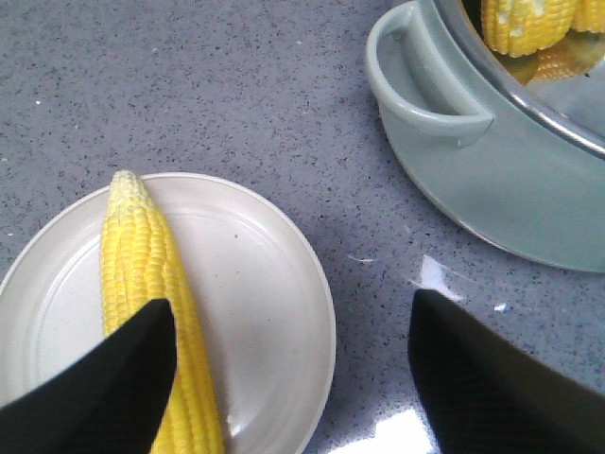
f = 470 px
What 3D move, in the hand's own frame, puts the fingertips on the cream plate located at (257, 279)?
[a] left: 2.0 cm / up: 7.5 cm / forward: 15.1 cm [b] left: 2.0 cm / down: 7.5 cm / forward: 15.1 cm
b
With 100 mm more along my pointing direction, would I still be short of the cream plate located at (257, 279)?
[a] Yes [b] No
a
